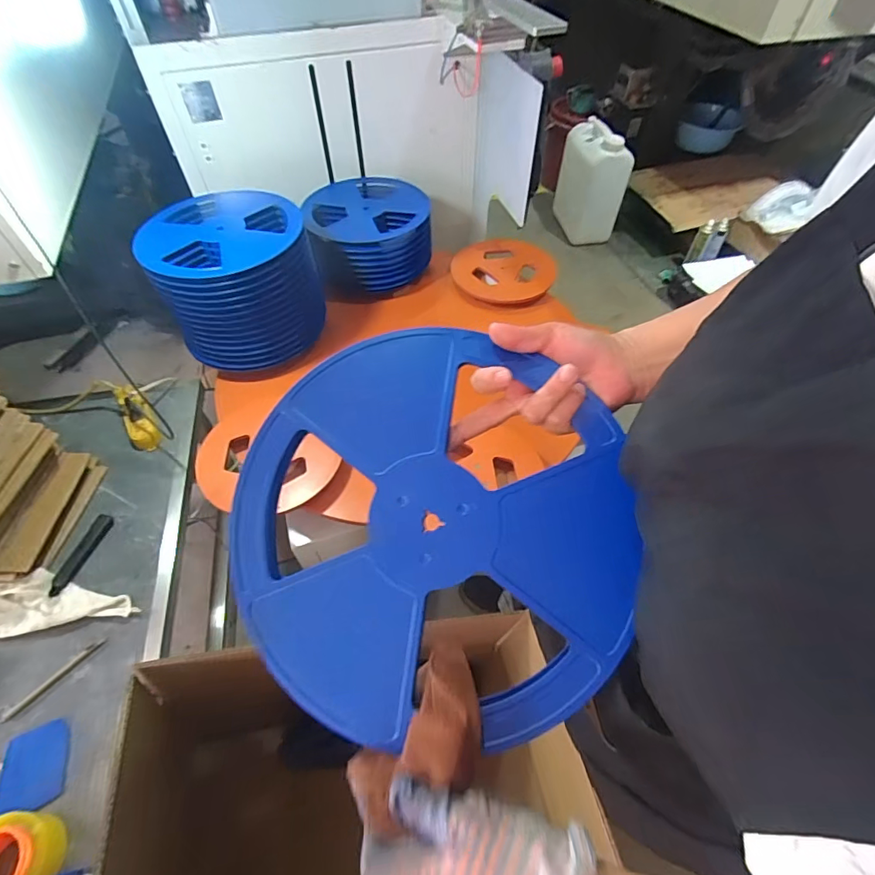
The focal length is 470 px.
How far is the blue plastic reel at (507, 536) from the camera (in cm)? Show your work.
Opposite edges: (392, 332), (392, 753)
Actual size ~ 32.6 cm
Size in pixels = 753 - 332 = 421 px
Distance from the camera = focal length * actual size / size in pixels = 470 * 32.6 / 421 = 36.4 cm
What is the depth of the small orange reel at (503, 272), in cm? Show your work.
Opposite edges: (449, 272), (556, 272)
Actual size ~ 28.1 cm
Size in pixels = 556 - 449 = 107 px
Distance from the camera = focal length * actual size / size in pixels = 470 * 28.1 / 107 = 123.4 cm
